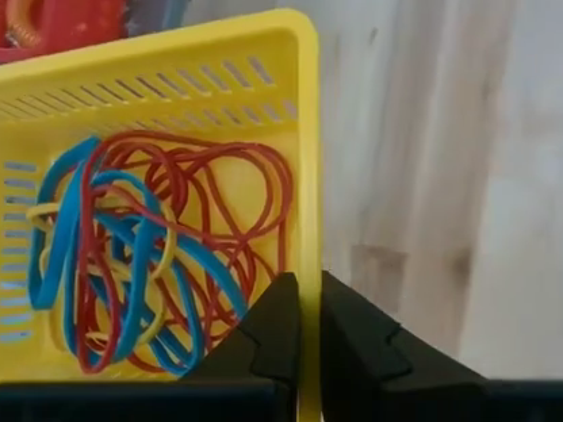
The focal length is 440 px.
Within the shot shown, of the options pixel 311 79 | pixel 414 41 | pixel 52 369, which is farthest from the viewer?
pixel 414 41

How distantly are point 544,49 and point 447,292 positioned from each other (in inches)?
7.17

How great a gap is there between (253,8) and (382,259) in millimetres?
232

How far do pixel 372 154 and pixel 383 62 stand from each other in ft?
0.235

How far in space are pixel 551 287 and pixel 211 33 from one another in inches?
11.24

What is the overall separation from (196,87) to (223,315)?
77 mm

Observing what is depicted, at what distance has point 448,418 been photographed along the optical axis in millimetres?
41

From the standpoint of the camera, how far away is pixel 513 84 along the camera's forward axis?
31.1 cm

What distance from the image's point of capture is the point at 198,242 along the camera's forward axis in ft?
0.497

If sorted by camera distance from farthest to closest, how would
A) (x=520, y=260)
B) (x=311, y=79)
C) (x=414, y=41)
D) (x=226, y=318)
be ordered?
(x=414, y=41) → (x=520, y=260) → (x=226, y=318) → (x=311, y=79)

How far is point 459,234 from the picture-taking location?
1.020 feet

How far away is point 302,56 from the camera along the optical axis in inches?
4.05

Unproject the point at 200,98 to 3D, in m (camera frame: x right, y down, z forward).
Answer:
(-0.026, -0.036, 0.140)

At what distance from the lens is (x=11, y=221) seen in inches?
6.89

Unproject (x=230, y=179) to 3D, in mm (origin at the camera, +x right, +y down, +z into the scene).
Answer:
(-19, -12, 163)

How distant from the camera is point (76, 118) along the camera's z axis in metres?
0.156

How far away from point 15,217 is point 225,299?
0.097 metres

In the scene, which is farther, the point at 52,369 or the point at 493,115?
the point at 493,115

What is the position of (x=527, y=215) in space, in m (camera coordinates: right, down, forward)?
(0.166, 0.003, 0.301)

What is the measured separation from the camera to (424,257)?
0.315 metres

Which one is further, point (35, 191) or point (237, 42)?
point (35, 191)

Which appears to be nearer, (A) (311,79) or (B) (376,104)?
(A) (311,79)

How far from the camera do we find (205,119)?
154 mm
